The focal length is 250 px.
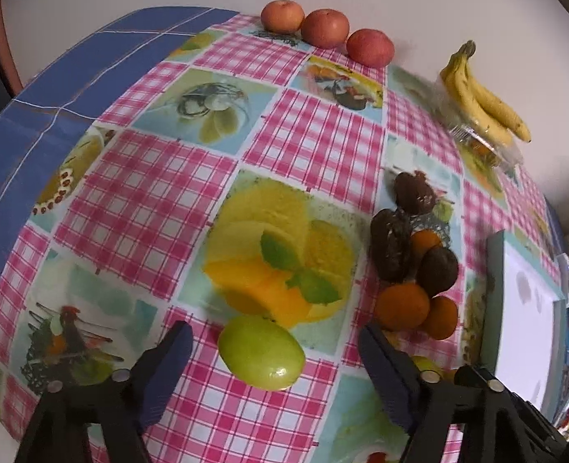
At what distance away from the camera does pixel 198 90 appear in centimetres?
23.2

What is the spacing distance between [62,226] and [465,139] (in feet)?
1.65

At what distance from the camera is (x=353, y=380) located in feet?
0.50

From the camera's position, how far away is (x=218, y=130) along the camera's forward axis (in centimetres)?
21.3

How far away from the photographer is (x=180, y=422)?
0.380 ft

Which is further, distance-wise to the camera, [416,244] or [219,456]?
[416,244]

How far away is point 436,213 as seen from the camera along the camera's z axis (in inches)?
9.20

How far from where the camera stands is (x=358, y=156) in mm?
236

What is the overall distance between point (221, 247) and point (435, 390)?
0.496 ft

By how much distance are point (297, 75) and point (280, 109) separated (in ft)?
0.25

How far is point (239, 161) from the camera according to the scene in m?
0.20

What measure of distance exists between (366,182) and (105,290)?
0.761 ft

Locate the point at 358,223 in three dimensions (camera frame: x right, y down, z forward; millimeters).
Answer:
(62, -8, 205)

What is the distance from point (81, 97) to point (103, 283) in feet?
0.81

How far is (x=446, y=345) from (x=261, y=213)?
200 mm

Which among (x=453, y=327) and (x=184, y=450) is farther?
(x=453, y=327)

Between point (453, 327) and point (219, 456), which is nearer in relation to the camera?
point (219, 456)

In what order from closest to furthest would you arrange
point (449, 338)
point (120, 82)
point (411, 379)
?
point (411, 379), point (449, 338), point (120, 82)

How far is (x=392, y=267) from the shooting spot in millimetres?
174

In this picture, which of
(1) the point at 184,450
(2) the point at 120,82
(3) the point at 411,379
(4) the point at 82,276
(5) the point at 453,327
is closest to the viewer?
(3) the point at 411,379

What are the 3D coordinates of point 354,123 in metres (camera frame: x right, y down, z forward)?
(0.077, -0.119, 0.254)

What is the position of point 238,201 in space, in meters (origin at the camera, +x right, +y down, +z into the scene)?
(-0.034, -0.023, 0.188)

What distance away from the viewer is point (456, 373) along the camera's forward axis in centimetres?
14.3
